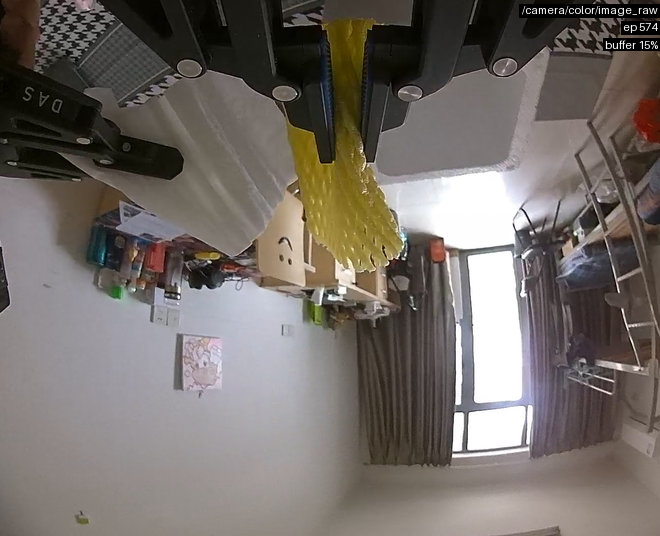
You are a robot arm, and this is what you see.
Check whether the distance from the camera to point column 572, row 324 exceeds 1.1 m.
yes
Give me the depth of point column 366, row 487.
3.30 m
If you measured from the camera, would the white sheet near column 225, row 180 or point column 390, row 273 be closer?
the white sheet near column 225, row 180
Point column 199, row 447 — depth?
1.42 m
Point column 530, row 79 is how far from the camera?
0.16 m
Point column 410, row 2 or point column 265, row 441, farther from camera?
point column 265, row 441
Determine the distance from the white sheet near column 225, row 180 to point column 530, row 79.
0.23 m
